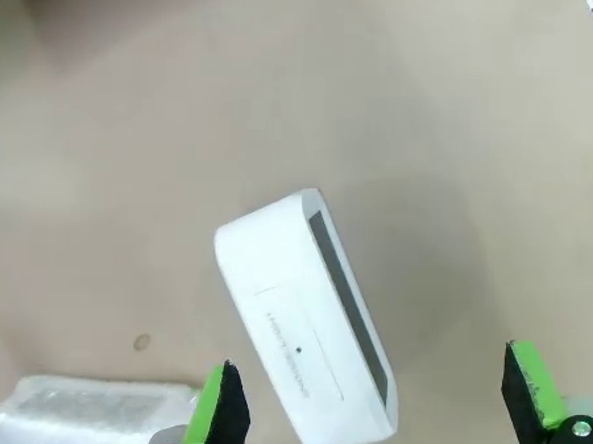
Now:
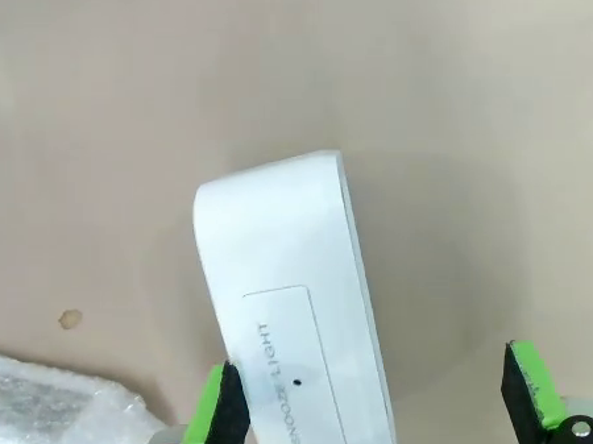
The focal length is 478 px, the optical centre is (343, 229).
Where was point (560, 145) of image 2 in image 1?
[491, 150]
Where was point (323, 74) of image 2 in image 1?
[298, 133]
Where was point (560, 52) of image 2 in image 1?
[478, 75]
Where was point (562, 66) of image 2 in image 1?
[481, 87]
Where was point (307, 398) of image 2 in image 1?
[307, 361]
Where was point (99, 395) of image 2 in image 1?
[169, 395]
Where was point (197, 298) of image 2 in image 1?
[235, 311]
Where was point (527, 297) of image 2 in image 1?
[488, 274]
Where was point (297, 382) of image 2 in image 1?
[298, 350]
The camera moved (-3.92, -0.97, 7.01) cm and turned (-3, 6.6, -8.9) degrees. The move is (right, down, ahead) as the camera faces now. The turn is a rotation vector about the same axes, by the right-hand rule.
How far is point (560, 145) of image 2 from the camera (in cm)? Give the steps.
Same point in image 1: (491, 150)
Lens distortion: too large to triangulate
Depth by eye: about 20.9 cm
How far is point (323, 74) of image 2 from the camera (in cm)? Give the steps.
Same point in image 1: (298, 133)
Lens distortion: too large to triangulate
Depth by eye: about 20.0 cm
